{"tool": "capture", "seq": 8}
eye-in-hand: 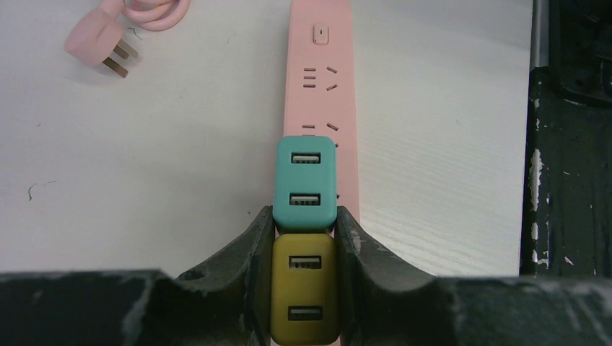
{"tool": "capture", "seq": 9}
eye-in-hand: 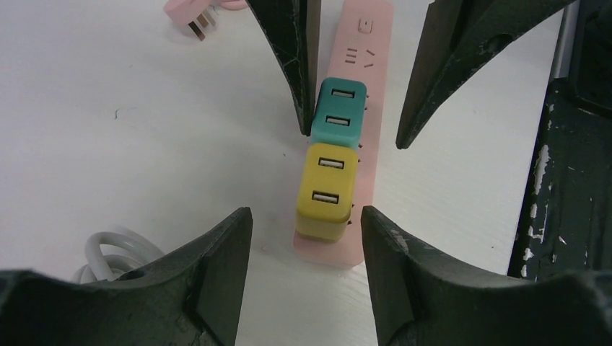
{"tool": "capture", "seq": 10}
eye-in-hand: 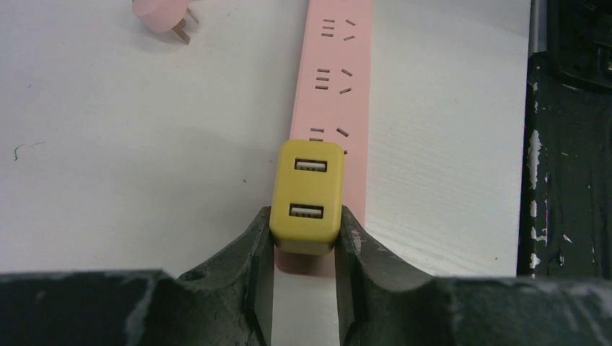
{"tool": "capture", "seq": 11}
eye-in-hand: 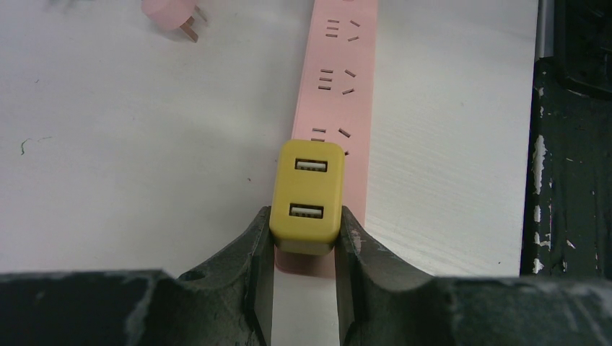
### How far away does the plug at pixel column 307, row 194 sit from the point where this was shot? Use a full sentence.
Seen from the camera, the plug at pixel column 307, row 194 lies at a depth of 114 millimeters.

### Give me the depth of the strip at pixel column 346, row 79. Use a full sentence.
The distance between the lens and the strip at pixel column 346, row 79 is 188 millimeters.

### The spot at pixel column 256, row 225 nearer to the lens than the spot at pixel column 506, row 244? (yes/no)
yes

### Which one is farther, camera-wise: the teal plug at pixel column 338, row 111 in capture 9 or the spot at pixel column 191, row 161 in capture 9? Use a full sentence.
Between the teal plug at pixel column 338, row 111 in capture 9 and the spot at pixel column 191, row 161 in capture 9, the more distant from the lens is the spot at pixel column 191, row 161 in capture 9.

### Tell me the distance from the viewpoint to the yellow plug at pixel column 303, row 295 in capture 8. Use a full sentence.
The camera sees the yellow plug at pixel column 303, row 295 in capture 8 at a depth of 112 millimeters.

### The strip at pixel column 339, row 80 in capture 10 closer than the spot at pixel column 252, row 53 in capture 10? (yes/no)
yes

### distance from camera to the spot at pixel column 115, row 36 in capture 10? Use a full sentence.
From where the picture was taken, the spot at pixel column 115, row 36 in capture 10 is about 224 millimeters away.

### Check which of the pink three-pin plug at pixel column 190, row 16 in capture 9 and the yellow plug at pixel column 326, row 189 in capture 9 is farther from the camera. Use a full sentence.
Given the pink three-pin plug at pixel column 190, row 16 in capture 9 and the yellow plug at pixel column 326, row 189 in capture 9, the farther one from the lens is the pink three-pin plug.

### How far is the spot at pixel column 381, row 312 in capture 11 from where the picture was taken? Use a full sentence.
The distance between the lens and the spot at pixel column 381, row 312 in capture 11 is 32 millimeters.

